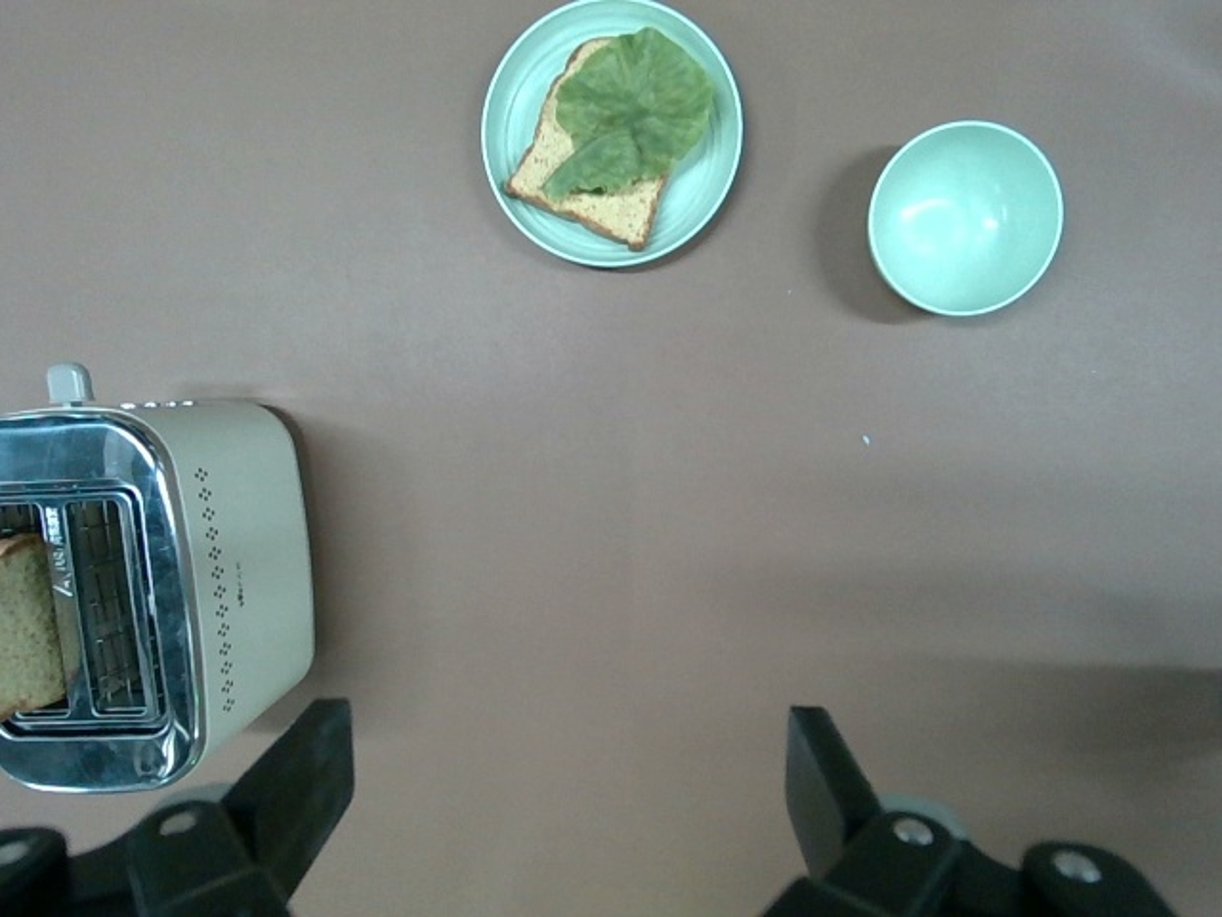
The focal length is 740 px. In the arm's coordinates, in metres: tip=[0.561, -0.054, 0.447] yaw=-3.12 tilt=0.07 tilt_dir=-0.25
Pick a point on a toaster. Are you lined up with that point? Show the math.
Toaster: at (163, 593)
Spot straight below the gripper: (640, 503)
Offset right in the image ≈ -0.298 m
Offset up in the image ≈ -0.033 m
Image right, in the arm's axes = (cos(yaw), sin(yaw)) = (cos(-3.12), sin(-3.12)) = (-1.000, -0.022)
Image up, in the arm's axes = (-sin(yaw), cos(yaw)) = (0.022, -1.000)
Move = offset right · image right + offset up · image up = -0.298 · (-1.000, -0.022) + (-0.033) · (0.022, -1.000) = (0.297, 0.040) m
Target = tip + move = (0.561, -0.054) + (0.297, 0.040) = (0.858, -0.014) m
Distance to move = √(0.297² + 0.040²) = 0.300 m
Lined up (within 0.02 m)? 0.300 ≥ 0.02, so no
